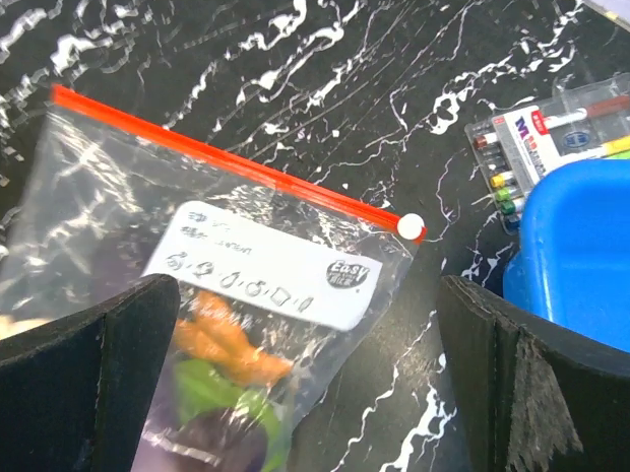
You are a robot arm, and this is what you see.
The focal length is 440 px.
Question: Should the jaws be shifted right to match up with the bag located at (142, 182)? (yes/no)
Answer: no

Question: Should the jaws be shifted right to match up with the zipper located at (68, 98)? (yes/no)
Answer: no

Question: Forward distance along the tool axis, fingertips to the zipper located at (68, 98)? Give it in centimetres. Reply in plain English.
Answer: Ignoring sideways offset, the zipper located at (68, 98) is ahead of the fingertips along the tool axis by 26.0 centimetres.

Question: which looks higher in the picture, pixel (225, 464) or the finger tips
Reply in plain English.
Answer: In the picture, the finger tips appear higher than pixel (225, 464).

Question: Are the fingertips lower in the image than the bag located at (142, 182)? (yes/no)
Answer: Yes.

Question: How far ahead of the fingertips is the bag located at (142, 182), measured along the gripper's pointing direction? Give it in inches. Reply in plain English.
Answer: Projected onto the approach axis, the distance from the fingertips to the bag located at (142, 182) comes to 7.4 inches.

